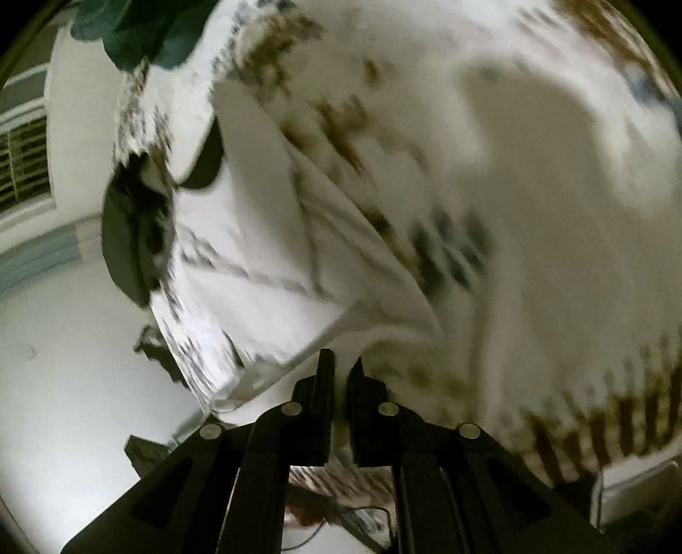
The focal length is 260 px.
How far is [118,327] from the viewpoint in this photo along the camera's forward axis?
1.501 metres

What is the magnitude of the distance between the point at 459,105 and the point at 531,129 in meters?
0.049

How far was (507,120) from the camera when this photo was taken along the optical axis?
0.358 ft

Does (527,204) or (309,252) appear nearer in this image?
(527,204)

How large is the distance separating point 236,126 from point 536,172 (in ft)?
0.931

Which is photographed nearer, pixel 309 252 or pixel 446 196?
pixel 446 196

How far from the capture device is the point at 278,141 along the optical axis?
0.212 metres

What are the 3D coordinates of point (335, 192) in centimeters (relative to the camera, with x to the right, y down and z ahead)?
(-0.2, -7.7, 19.8)

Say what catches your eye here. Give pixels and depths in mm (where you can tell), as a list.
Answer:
- teal cloth [144, 33]
- garment [255, 255]: 265 mm

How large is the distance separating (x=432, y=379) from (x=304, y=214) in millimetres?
175

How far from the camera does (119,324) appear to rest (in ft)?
4.990

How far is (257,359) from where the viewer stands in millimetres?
345

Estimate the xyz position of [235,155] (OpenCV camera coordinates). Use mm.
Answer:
(-111, -146, 242)

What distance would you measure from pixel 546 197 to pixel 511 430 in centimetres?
17.1

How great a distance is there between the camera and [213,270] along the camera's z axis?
13.88 inches

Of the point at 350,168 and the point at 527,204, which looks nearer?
the point at 527,204

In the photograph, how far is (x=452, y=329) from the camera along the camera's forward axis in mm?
183

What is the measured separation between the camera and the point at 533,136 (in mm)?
103
